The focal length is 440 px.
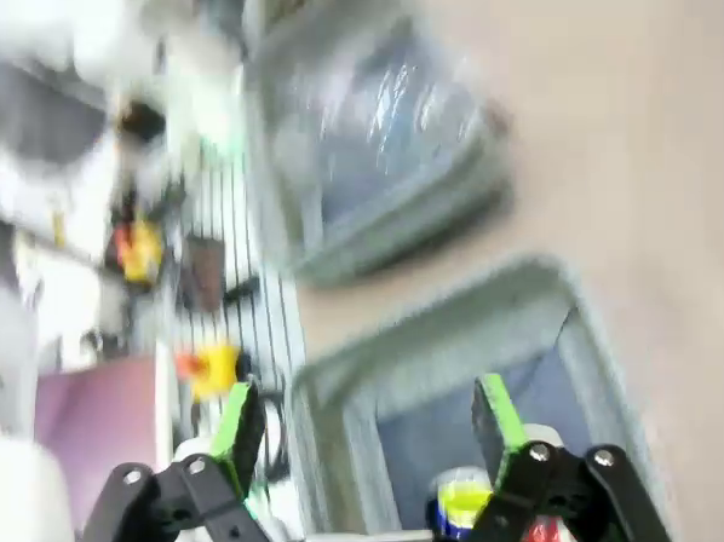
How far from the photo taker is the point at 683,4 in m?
0.32

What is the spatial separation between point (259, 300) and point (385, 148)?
347mm

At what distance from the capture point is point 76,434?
2.158 feet

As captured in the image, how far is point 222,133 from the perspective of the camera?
0.82m

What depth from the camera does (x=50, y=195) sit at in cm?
95.5

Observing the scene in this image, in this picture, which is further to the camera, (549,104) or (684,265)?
(549,104)

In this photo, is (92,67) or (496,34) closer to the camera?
(496,34)

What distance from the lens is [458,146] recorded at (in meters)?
0.29

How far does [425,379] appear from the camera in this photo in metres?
0.34

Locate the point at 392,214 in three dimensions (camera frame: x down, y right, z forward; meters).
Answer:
(-0.042, 0.023, 0.324)

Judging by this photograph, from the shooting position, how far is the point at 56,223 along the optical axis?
0.96 m

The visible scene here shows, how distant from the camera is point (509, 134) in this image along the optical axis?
0.39 meters

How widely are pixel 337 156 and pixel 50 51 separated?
541 mm

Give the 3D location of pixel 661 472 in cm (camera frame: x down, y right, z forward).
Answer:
(13.7, 20.7, 23.1)

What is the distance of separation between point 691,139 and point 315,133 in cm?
40.7

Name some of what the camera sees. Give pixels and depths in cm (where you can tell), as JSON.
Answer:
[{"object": "dark can", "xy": [463, 506]}, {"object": "basket", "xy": [450, 322], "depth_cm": 32.0}]

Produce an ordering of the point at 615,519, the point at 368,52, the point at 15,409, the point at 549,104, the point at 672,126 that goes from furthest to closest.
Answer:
the point at 15,409, the point at 368,52, the point at 549,104, the point at 672,126, the point at 615,519

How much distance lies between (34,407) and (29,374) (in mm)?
123
